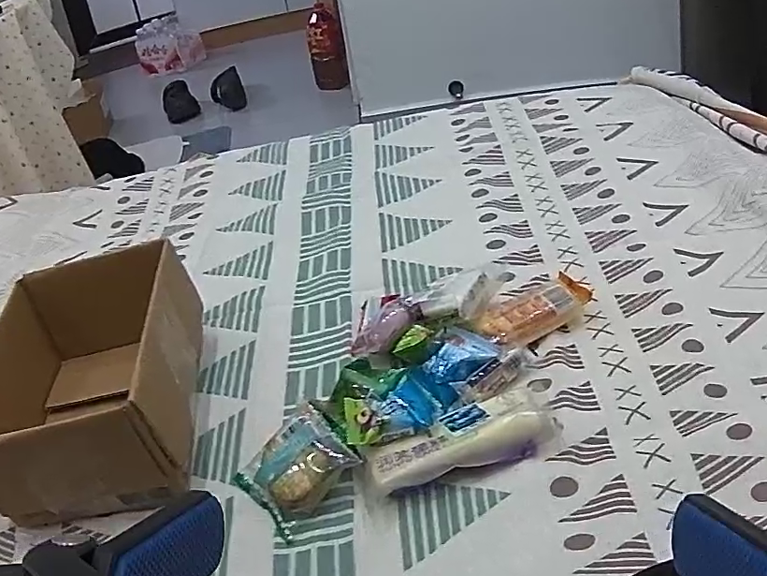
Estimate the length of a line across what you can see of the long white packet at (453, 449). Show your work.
Physical size ≈ 12.3 cm
Opposite edges: (374, 486), (547, 406)
Size in the image = √((547 - 374)² + (486 - 406)²) = 191 px
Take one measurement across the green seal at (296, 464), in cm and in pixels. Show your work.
Physical size ≈ 5.5 cm
Opposite edges: (269, 439), (329, 495)
Size in the image = √((329 - 269)² + (495 - 439)²) = 82 px
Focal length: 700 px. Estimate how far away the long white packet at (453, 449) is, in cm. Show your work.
Depth = focal length × physical size / size in the image = 700 × 12.3 / 191 = 45.1 cm
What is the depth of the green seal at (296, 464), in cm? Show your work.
Depth = focal length × physical size / size in the image = 700 × 5.5 / 82 = 47.0 cm
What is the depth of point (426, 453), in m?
0.430
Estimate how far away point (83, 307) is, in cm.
55.9
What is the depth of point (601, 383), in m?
0.493
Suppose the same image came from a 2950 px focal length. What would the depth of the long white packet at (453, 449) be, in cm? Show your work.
Depth = focal length × physical size / size in the image = 2950 × 12.3 / 191 = 190.0 cm
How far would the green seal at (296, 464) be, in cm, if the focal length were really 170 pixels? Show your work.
Depth = focal length × physical size / size in the image = 170 × 5.5 / 82 = 11.4 cm
